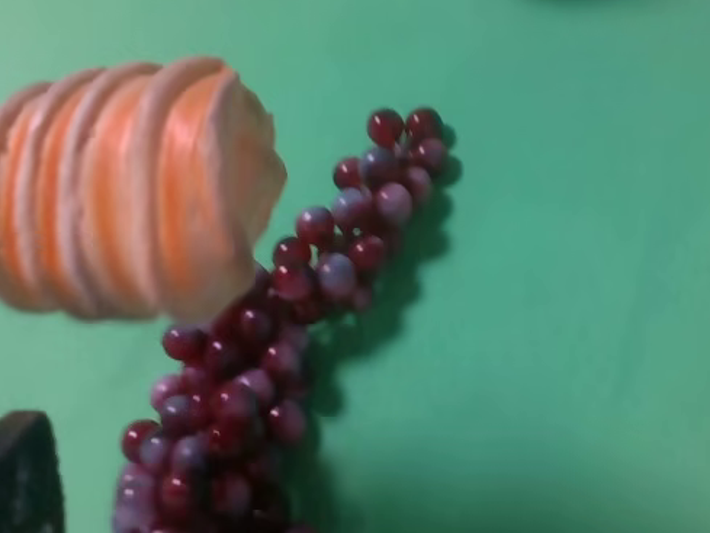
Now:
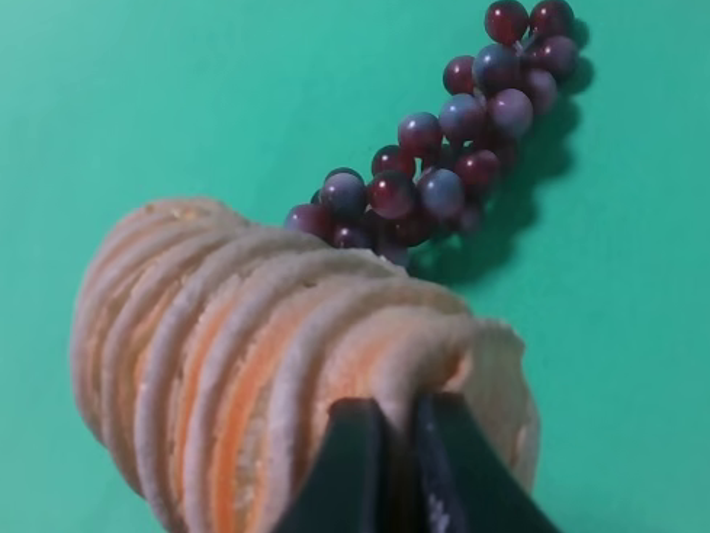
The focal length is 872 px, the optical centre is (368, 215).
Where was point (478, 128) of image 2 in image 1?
[365, 217]
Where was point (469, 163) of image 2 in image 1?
[359, 248]
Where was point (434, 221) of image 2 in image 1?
[330, 301]
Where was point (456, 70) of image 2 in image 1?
[344, 169]
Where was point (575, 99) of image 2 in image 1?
[447, 190]
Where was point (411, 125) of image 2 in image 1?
[306, 217]
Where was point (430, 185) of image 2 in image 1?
[326, 269]
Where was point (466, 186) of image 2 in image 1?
[358, 268]
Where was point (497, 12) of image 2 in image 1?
[376, 119]
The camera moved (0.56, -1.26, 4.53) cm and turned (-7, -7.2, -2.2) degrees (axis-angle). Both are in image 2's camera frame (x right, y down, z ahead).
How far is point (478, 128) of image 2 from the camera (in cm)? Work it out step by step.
Match in image 1: (365, 217)
Lens distortion: small
Without the rotation = (365, 217) rotated by (7, 7.2, 2.2) degrees = (478, 111)
Parallax in y = 111 - 128 = -17 px
Pixels from centre = 111 - 215 = -104 px
Depth = (focal length * move down - pixels from centre * move ahead) / parallax = (872 * (-1.26) - (-104) * 4.53) / (-17) = (-1098.72 - (-471.12)) / (-17) = -627.6 / (-17) = 36.9 cm
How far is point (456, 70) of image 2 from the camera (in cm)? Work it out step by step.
Match in image 1: (344, 169)
Lens distortion: small
Without the rotation = (344, 169) rotated by (7, 7.2, 2.2) degrees = (458, 62)
Parallax in y = 62 - 70 = -8 px, too small to triangulate
Depth by eye ≈ 39.3 cm
